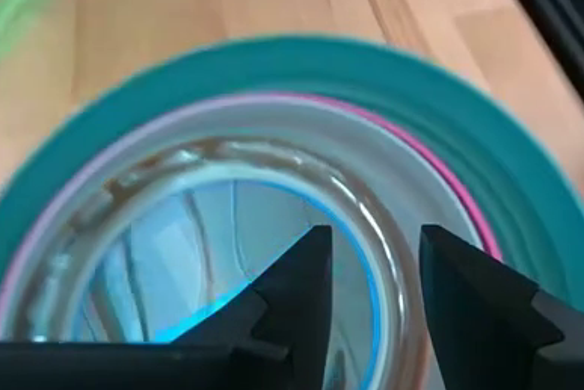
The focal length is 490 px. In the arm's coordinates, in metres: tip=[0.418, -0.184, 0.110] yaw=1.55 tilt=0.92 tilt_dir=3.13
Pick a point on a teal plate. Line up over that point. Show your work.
Teal plate: pixel (356, 71)
Where the gripper would land: (357, 344)
Error right in the picture ≈ 0.003 m
Error up in the picture ≈ 0.129 m
Picture right, in the arm's axes = (cos(yaw), sin(yaw)) = (cos(1.55), sin(1.55)) = (0.021, 1.000)
Picture up, in the arm's axes = (-sin(yaw), cos(yaw)) = (-1.000, 0.021)
Move = error right × picture right + error up × picture up = 0.003 × (0.021, 1.000) + 0.129 × (-1.000, 0.021) = (-0.129, 0.006) m
Target = tip + move = (0.418, -0.184) + (-0.129, 0.006) = (0.289, -0.178) m
Distance to move = √((-0.129)² + 0.006²) = 0.129 m
Lined up before the move (within 0.02 m)? 0.129 ≥ 0.02, so no
